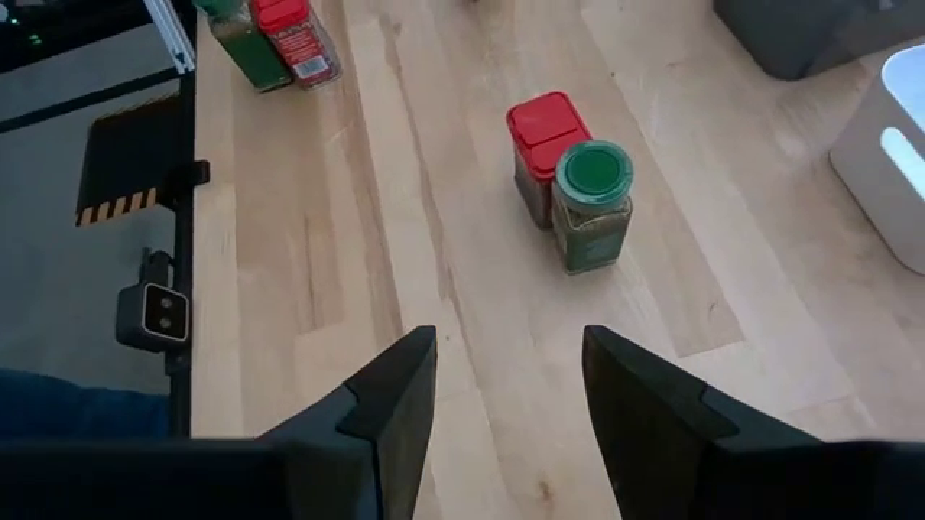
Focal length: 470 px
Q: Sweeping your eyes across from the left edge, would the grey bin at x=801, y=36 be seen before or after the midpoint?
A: after
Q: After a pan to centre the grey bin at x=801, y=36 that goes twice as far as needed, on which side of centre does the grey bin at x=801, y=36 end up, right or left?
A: left
